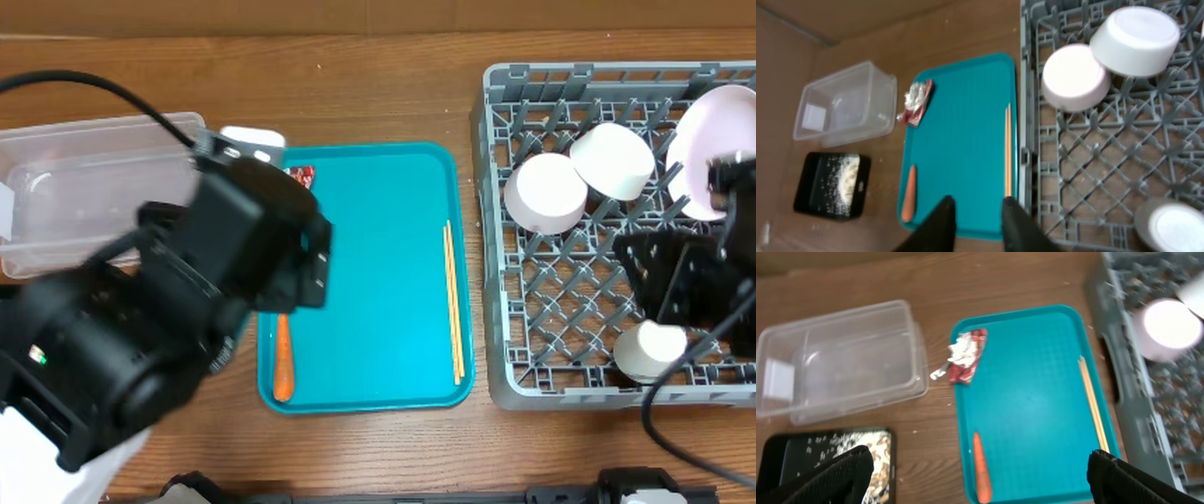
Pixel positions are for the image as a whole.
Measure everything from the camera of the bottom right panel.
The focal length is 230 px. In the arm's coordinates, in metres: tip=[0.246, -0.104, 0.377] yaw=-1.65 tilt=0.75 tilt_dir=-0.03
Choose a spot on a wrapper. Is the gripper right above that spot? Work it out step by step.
Wrapper: pixel (965, 358)
Spot straight below the gripper: (988, 449)
Offset right in the image ~ -0.049 m
Offset up in the image ~ 0.190 m
Image right, in the arm's axes = (cos(yaw), sin(yaw)) = (cos(-1.65), sin(-1.65)) = (-0.079, -0.997)
Image up, in the arm's axes = (-sin(yaw), cos(yaw)) = (0.997, -0.079)
Move = offset right * image right + offset up * image up = -0.049 * (-0.079, -0.997) + 0.190 * (0.997, -0.079) = (0.193, 0.034) m
Goal = tip + move = (0.246, -0.104) + (0.193, 0.034) = (0.439, -0.070) m
Length of the move = sqrt(0.193**2 + 0.034**2) = 0.196 m
Lined up (within 0.02 m)? 0.196 >= 0.02, so no
